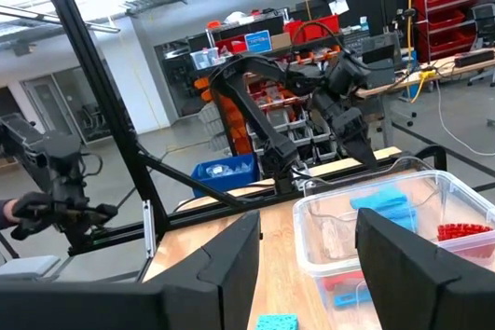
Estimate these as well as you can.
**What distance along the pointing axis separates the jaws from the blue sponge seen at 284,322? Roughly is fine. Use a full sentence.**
The fingertips would draw even with the blue sponge seen at 284,322 after a forward move of 24 centimetres.

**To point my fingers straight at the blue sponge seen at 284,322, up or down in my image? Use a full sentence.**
In the wrist camera image, pointing straight at the blue sponge seen at 284,322 requires the gripper to move down.

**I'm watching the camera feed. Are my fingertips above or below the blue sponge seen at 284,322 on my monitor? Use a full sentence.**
The fingertips appear above the blue sponge seen at 284,322 in the picture.

